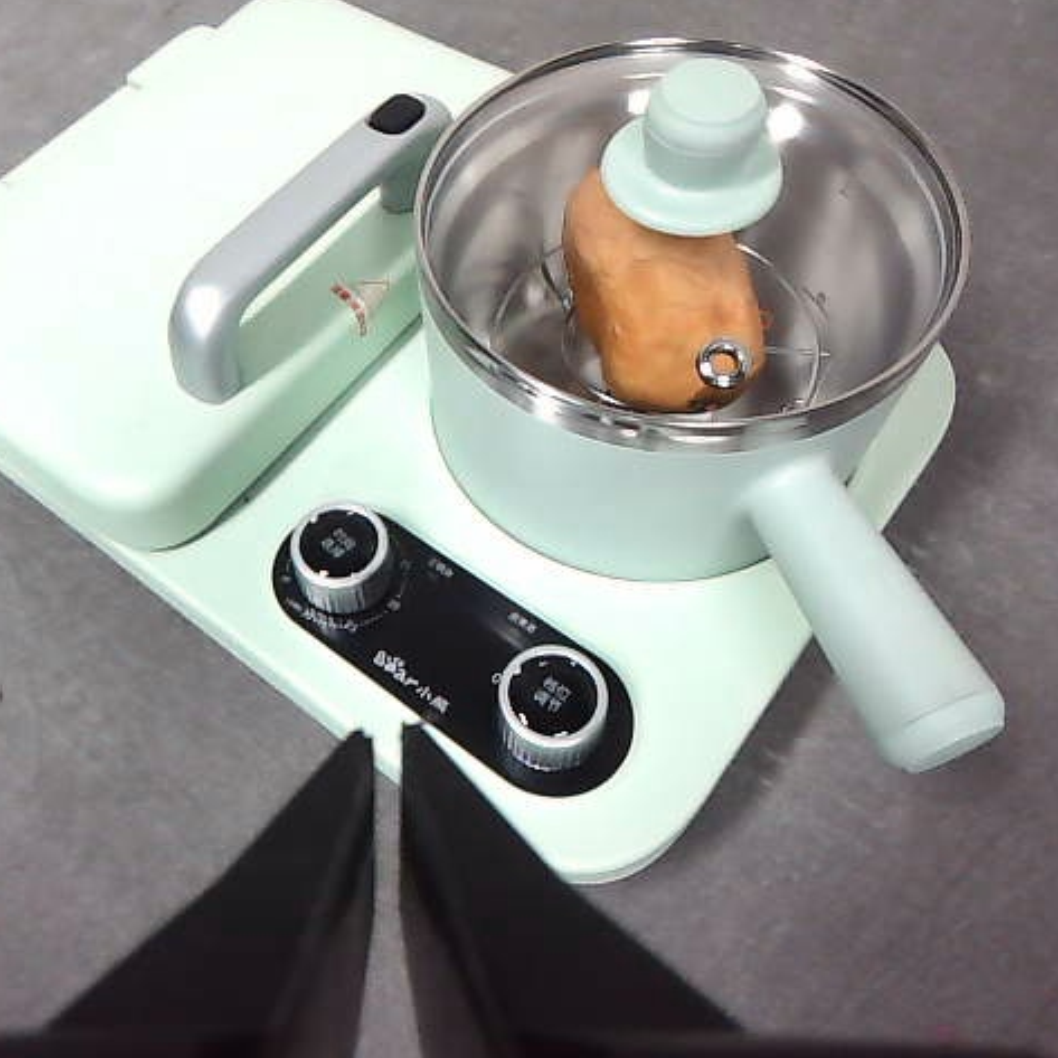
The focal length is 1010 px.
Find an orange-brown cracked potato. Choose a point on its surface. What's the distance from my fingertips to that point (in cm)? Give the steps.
Where the fingertips would meet: at (390, 762), depth ≈ 12.3 cm
Orange-brown cracked potato: at (656, 294), depth ≈ 29.9 cm
Ahead = object depth - fingertip depth = 29.9 - 12.3 = 17.6 cm
Right of the fingertips ≈ 8.0 cm
Down from the fingertips ≈ -9.7 cm
Straight-line distance = √(ahead² + right² + down²) = √(17.6² + 8.0² + (-9.7)²) = 21.6 cm
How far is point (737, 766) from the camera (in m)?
0.36
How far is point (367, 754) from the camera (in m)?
0.11
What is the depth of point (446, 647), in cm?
33.3
